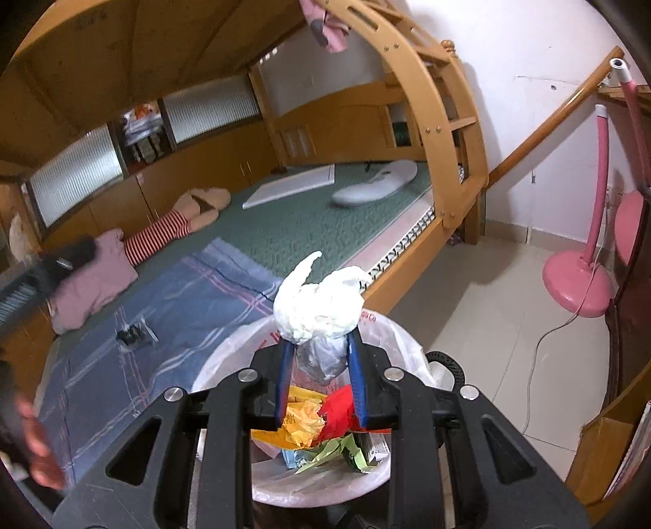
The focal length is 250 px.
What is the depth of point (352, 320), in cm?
11.0
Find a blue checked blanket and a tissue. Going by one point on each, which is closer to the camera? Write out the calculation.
Blue checked blanket: pixel (188, 292), depth ≈ 64.2 cm
Tissue: pixel (315, 316), depth ≈ 11.0 cm
Comparison: 11.0 < 64.2
Closer to the camera: tissue
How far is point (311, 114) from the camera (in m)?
1.37
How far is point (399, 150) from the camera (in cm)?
111.0
